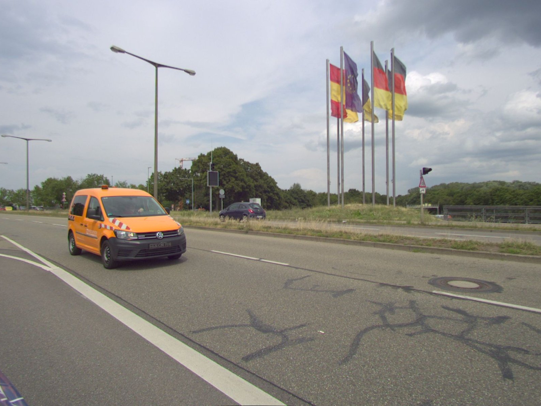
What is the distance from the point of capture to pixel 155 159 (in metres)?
21.0

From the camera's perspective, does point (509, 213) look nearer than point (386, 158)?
Yes

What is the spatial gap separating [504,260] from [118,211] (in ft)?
32.1

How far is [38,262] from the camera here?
27.6 feet

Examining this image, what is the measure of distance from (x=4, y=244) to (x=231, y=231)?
28.4 ft

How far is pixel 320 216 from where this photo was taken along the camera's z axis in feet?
105

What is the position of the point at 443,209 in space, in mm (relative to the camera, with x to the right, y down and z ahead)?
(12132, 433, 24173)

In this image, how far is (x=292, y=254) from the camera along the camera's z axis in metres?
8.89

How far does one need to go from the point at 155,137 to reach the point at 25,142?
35.2 meters

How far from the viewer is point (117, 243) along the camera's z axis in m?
7.72

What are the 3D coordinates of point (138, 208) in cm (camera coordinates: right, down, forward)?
(-376, 14, 949)

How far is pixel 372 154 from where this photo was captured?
1548 inches

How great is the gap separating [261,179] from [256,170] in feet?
13.5

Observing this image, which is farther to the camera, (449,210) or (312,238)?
(449,210)

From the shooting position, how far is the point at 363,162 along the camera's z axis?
47047mm

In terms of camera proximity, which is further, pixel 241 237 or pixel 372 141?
pixel 372 141

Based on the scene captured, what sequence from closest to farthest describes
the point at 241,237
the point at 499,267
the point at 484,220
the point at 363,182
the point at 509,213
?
the point at 499,267, the point at 241,237, the point at 484,220, the point at 509,213, the point at 363,182

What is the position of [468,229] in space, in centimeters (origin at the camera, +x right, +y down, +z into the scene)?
(1087, 144, 1900)

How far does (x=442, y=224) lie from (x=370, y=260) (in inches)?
581

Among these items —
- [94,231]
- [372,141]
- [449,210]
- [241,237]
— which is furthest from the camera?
[372,141]

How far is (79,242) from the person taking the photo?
8.39 metres

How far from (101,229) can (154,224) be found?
4.20 feet

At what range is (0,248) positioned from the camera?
11.4 meters
